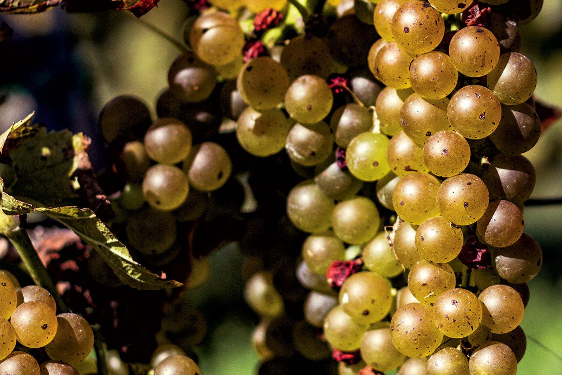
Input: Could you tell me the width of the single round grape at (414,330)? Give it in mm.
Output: Edge to edge, the single round grape at (414,330) spans 13 millimeters.
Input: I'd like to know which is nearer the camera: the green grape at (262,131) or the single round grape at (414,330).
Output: Of the green grape at (262,131) and the single round grape at (414,330), the camera is closer to the single round grape.
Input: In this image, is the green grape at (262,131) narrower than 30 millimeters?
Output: yes
